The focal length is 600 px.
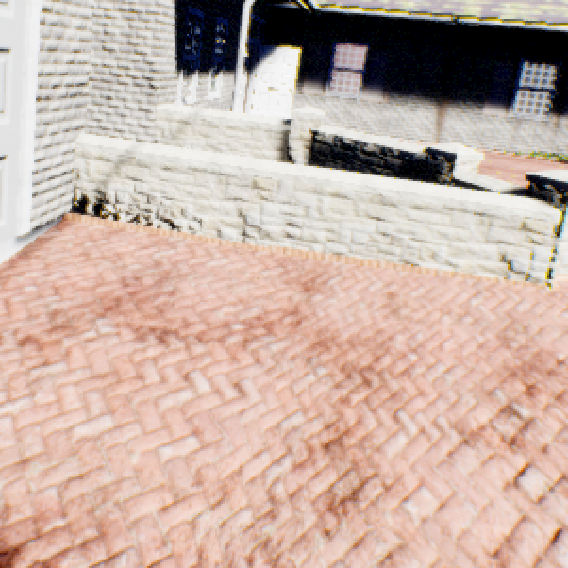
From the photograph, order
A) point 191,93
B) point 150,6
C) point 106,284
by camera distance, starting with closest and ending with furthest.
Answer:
1. point 106,284
2. point 150,6
3. point 191,93

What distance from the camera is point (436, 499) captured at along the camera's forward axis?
144 inches

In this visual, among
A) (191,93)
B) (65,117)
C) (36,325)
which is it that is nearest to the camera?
(36,325)

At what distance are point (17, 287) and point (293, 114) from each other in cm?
465

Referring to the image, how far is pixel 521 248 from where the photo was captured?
5.96 metres

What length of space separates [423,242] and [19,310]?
3.74m

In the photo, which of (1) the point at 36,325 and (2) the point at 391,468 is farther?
(1) the point at 36,325

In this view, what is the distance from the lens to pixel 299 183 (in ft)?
19.7

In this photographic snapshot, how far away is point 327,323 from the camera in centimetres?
514

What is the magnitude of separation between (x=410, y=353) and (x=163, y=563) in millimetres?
2484

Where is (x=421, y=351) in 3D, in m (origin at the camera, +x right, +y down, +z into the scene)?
(1.00, 0.46, 4.90)

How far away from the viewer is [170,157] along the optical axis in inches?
238

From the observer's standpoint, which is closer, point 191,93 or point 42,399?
point 42,399

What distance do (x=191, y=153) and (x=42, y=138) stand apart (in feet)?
4.97

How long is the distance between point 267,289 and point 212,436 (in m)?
1.96

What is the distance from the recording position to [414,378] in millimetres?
4582

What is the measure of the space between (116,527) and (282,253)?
3548 mm

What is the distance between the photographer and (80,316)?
15.7 ft

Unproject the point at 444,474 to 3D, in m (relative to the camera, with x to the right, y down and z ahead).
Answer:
(0.86, 1.02, 3.80)

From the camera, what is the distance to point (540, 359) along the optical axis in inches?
197

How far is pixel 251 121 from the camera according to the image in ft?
27.5

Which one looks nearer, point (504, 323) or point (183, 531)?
point (183, 531)

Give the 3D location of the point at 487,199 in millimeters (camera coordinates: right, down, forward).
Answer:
(1851, -832, 5874)
